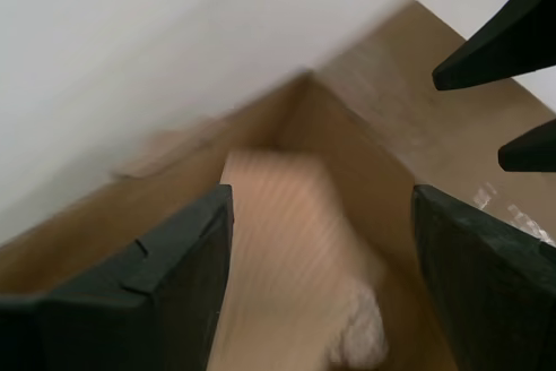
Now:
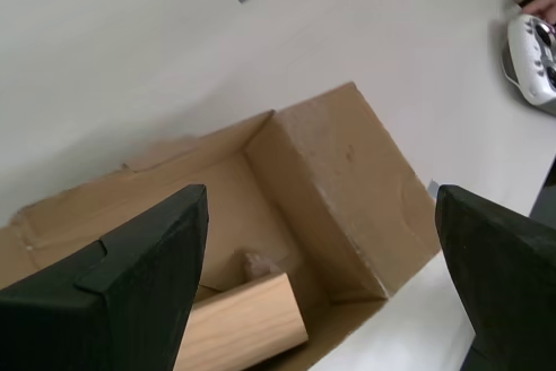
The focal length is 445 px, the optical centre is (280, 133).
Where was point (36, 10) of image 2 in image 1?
[12, 22]
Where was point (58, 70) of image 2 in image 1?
[42, 87]
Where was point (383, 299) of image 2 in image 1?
hidden
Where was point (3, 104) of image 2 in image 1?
out of view
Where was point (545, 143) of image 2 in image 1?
out of view
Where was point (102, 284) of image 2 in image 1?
on the gripper
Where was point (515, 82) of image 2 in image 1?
out of view
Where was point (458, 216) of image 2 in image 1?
on the gripper
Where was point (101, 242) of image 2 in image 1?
on the gripper
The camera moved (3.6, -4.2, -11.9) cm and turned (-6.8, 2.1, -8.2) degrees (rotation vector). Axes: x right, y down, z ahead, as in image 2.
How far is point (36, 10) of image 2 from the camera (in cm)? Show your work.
In image 1: (12, 22)
Lens distortion: small
Corrected for the turn = (12, 22) rotated by (6.8, -2.1, 8.2) degrees = (1, -81)
Disparity in y = -81 - 10 = -91 px
Pixels from centre = -81 - 133 = -214 px
Depth = (focal length * move down - pixels from centre * move ahead) / disparity = (445 * (-4.2) - (-214) * (-11.9)) / (-91) = (-1869 - 2546.6) / (-91) = -4415.6 / (-91) = 48.5 cm
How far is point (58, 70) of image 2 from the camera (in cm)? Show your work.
In image 1: (42, 87)
Lens distortion: small
Corrected for the turn = (42, 87) rotated by (6.8, -2.1, 8.2) degrees = (28, -5)
Disparity in y = -5 - 70 = -75 px
Pixels from centre = -5 - 133 = -138 px
Depth = (focal length * move down - pixels from centre * move ahead) / disparity = (445 * (-4.2) - (-138) * (-11.9)) / (-75) = (-1869 - 1642.2) / (-75) = -3511.2 / (-75) = 46.8 cm
